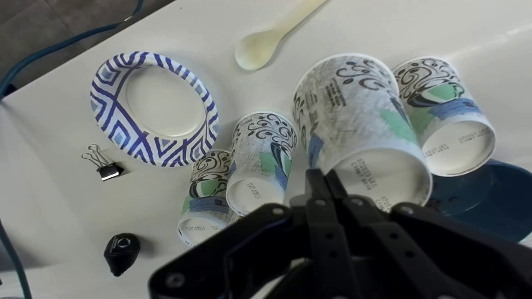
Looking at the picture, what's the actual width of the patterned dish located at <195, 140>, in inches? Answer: 5.8in
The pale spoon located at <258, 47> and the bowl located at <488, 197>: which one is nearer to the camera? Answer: the pale spoon
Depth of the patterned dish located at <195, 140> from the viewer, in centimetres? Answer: 39.6cm
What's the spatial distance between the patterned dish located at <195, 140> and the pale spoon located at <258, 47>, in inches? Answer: 5.7in
